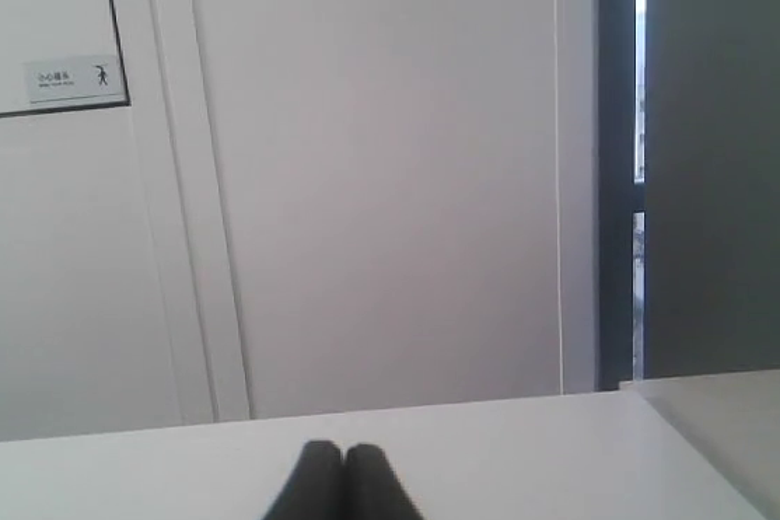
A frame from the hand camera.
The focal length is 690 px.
<question>Could a parallel gripper set to 10cm close around the small sign? (Y/N)</question>
<answer>Y</answer>
<question>Estimate the physical length of the small sign from the picture. (in centimeters) No need to be exact. Tell me briefly.</question>
<answer>Roughly 14cm at its longest.</answer>
